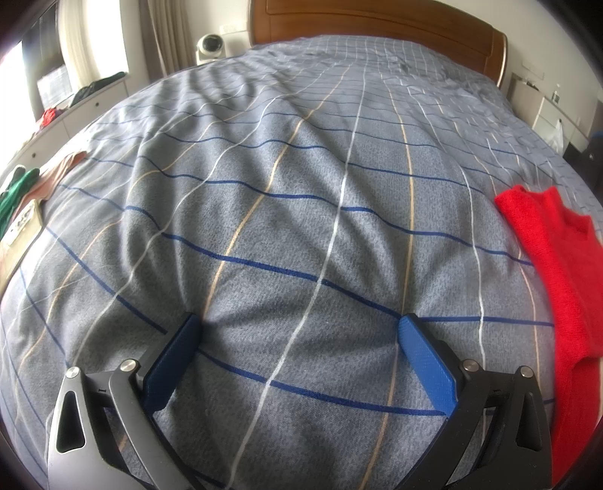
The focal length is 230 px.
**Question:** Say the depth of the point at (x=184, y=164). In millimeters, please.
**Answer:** around 157 mm

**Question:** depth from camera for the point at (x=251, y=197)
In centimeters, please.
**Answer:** around 13.2 cm

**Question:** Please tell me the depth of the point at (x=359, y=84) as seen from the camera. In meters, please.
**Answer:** around 0.350 m

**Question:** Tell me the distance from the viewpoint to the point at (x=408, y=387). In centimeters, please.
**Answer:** around 6.9 cm

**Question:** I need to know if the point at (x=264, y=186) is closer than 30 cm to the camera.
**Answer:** yes

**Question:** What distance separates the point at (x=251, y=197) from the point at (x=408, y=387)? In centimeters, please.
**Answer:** around 12.5 cm

